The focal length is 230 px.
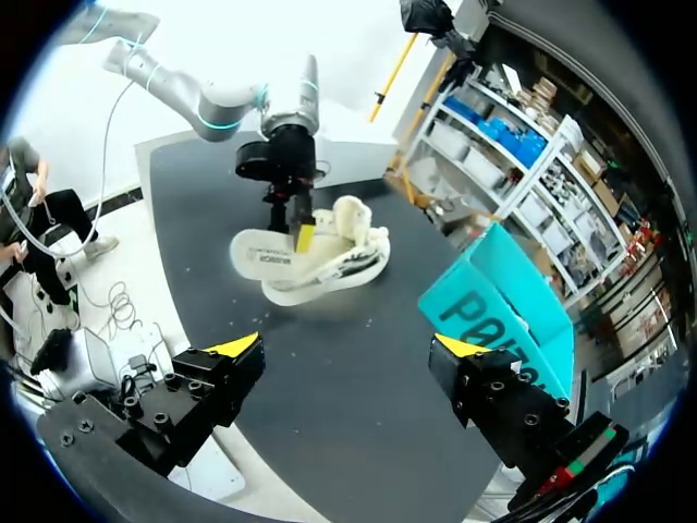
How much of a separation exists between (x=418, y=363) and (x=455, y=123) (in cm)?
262.4

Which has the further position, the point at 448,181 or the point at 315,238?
the point at 448,181

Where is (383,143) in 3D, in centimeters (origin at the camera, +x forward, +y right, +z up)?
(59.8, 9.7, 33.0)

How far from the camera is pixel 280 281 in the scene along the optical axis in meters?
0.312

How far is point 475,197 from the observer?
2.153 m

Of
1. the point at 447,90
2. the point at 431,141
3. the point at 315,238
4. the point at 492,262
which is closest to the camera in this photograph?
the point at 315,238

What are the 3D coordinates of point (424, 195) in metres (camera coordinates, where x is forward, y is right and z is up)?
(2.359, 0.809, 0.686)

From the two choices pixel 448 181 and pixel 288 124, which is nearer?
pixel 288 124

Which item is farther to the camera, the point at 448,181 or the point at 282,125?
the point at 448,181

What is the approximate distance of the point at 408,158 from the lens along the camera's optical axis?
2.454 meters

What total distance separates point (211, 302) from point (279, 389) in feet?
0.537

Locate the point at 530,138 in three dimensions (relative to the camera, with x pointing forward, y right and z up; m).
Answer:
(1.358, 1.604, 1.060)

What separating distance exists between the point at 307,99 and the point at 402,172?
7.527ft

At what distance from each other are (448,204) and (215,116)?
1.930 meters

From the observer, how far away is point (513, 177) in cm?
174.9

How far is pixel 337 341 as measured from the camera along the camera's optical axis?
343mm

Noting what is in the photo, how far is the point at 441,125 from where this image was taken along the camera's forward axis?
1931 mm

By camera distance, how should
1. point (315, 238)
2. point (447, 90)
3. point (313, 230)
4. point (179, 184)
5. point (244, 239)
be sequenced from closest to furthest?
point (244, 239) → point (313, 230) → point (315, 238) → point (179, 184) → point (447, 90)

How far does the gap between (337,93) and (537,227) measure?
2.175 meters

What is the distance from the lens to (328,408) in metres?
0.271

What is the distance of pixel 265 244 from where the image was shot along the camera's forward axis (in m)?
0.277

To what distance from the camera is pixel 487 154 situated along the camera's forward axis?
180.9 cm

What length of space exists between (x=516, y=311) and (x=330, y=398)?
1.849 feet
